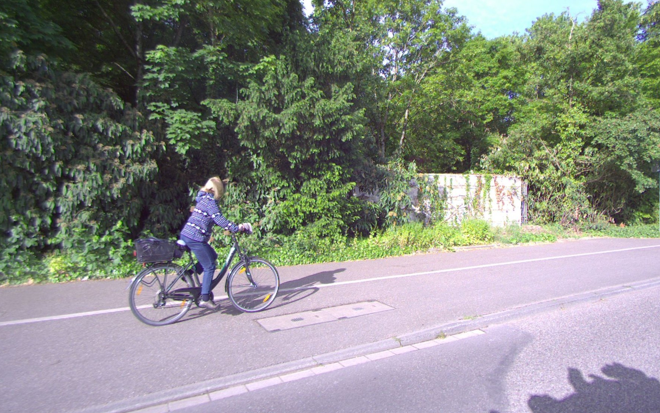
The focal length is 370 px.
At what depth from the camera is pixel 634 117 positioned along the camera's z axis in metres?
14.0

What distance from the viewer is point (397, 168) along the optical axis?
11354 millimetres

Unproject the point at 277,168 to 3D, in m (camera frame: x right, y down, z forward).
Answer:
(-1.31, -0.92, 9.27)

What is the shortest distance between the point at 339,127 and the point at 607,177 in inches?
601

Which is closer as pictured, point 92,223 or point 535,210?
point 92,223

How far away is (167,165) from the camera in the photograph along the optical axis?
10906 mm

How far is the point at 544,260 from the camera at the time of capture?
8503 millimetres

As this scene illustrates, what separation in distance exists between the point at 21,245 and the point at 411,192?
14.4 metres

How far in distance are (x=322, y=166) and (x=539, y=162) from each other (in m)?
18.9

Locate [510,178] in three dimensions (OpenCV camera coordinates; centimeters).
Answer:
(916, -134, 1859)

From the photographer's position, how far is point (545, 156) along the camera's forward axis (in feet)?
61.8

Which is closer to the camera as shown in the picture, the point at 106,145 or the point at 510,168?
the point at 106,145

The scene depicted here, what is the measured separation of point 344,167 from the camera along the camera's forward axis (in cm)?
1005

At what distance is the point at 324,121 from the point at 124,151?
4.01m

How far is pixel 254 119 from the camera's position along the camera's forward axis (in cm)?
762

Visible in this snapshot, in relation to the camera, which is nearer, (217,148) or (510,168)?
(217,148)

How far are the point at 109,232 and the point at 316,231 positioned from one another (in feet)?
14.0

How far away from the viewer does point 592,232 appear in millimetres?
14111

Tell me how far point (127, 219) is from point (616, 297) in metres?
9.02

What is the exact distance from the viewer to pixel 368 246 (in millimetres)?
9124

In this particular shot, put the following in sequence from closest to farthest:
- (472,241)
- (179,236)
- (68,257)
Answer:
(179,236), (68,257), (472,241)

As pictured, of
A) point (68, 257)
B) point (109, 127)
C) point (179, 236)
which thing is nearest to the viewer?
point (179, 236)

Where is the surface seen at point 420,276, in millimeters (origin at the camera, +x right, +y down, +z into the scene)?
(1724, 1286, 6978)
